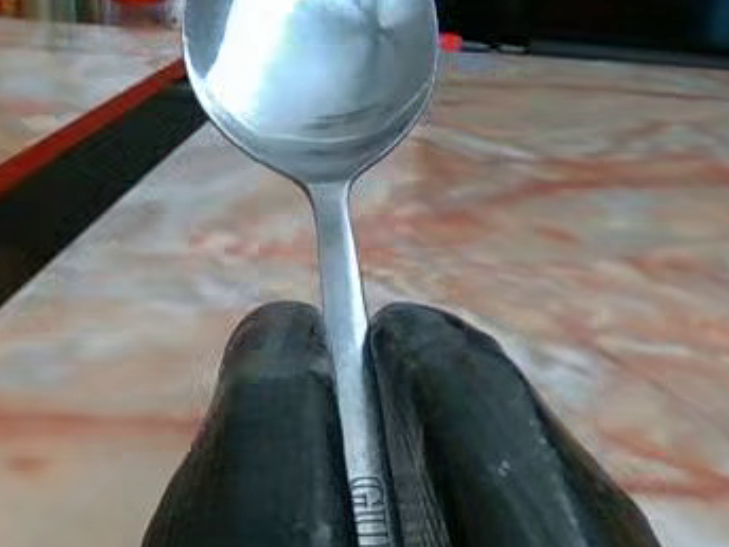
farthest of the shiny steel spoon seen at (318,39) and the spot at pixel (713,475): The spot at pixel (713,475).
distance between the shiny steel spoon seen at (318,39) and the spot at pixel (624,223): 427 mm.
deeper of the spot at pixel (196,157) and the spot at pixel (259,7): The spot at pixel (196,157).
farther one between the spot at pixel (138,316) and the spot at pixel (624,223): The spot at pixel (624,223).
